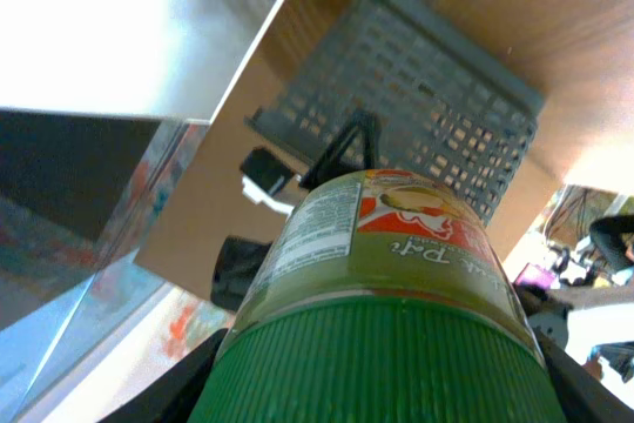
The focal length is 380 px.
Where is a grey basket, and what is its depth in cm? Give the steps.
Pixel: (393, 65)
Opposite edges: (315, 51), (511, 179)
Size in the image = sqrt((511 - 315)**2 + (179 - 51)**2) = 234 px
Real size ~ 34.7 cm
Distance = focal length * real size / size in the image = 380 * 34.7 / 234 = 56.4 cm
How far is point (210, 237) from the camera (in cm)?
91.8
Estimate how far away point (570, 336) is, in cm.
40.9
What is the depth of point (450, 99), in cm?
56.1
